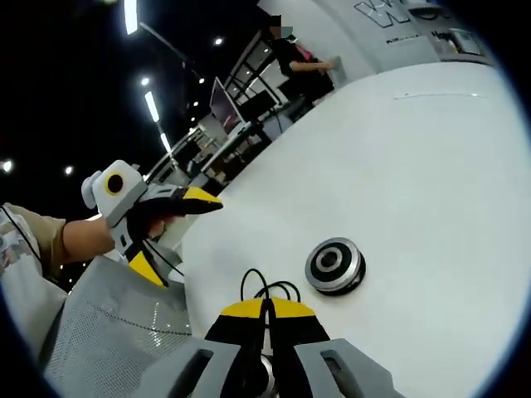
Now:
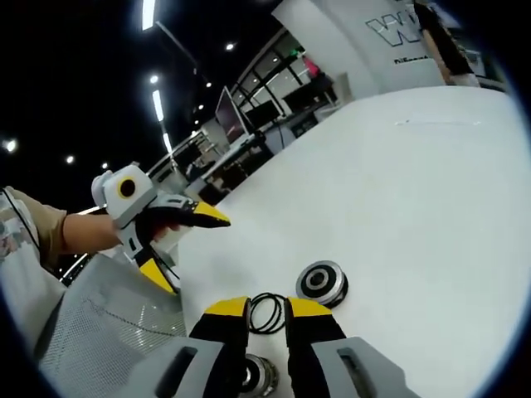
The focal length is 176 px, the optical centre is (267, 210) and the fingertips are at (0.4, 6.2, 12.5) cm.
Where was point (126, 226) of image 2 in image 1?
[118, 224]
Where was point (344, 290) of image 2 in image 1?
[361, 271]
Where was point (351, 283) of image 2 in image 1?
[367, 263]
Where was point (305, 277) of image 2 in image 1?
[315, 257]
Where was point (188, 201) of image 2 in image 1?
[178, 188]
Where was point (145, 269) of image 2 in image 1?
[134, 264]
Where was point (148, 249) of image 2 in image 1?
[139, 245]
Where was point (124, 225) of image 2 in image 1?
[115, 222]
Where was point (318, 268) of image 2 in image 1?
[329, 246]
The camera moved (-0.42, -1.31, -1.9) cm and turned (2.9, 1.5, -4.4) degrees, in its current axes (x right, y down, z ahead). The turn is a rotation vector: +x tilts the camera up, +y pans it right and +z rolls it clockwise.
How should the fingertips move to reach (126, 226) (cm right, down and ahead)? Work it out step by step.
Same point in image 1: (118, 224)
Lens distortion: too large to triangulate
Depth ≈ 17.6 cm
Right of the camera ≈ -18.6 cm
Down from the camera ≈ 2.2 cm
Offset = (right, down, depth) − fingertips = (-18.6, 2.2, 17.6) − (0.4, 6.2, 12.5) = (-19.0, -4.0, 5.1) cm
Is that point where the fingertips would close? no
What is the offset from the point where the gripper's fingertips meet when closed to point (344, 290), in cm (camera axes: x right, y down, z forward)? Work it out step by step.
Same point in image 1: (361, 271)
Lens distortion: too large to triangulate
Depth ≈ 12.2 cm
Right of the camera ≈ 6.2 cm
Down from the camera ≈ 6.5 cm
Offset = (right, down, depth) − fingertips = (6.2, 6.5, 12.2) − (0.4, 6.2, 12.5) = (5.8, 0.3, -0.3) cm
Is that point where the fingertips would close? no
